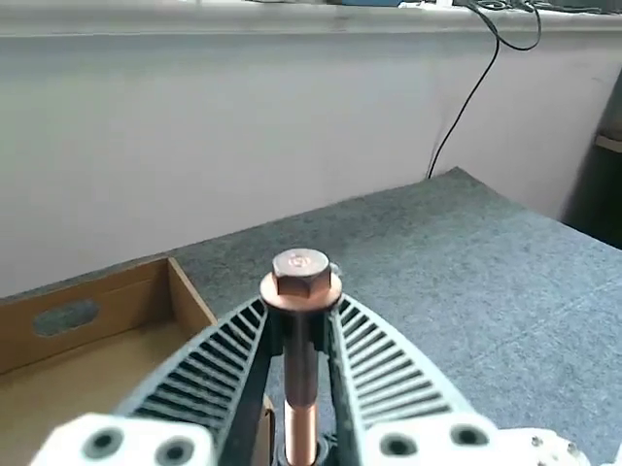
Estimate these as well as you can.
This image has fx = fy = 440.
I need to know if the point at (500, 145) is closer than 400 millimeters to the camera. no
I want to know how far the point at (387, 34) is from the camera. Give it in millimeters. It's roughly 540 millimeters from the lens.
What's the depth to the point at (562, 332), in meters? Roughly 0.437 meters.
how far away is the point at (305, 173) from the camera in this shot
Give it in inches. Its depth is about 22.5 inches.
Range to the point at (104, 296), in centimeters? 36.6 centimeters from the camera.
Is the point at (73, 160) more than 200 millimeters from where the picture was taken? yes
